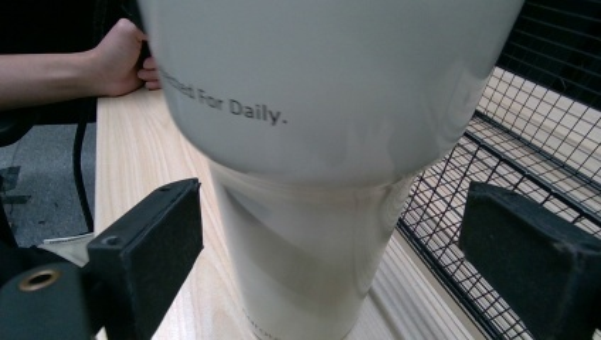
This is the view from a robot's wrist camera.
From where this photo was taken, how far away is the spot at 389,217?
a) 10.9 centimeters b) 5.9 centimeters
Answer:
a
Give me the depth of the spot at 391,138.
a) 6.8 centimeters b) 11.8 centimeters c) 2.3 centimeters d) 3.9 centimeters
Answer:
a
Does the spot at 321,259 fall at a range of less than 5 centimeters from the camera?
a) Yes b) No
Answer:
b
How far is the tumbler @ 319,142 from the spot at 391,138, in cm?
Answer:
1.6 centimeters
